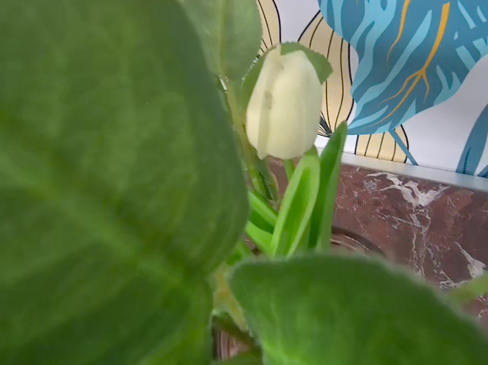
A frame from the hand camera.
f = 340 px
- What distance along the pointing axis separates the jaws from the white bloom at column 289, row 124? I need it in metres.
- 0.058 m
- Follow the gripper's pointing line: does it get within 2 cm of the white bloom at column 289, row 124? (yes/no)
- no
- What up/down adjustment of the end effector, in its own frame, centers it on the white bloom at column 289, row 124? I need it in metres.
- 0.034 m up
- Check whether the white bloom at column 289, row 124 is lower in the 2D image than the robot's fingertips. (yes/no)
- no
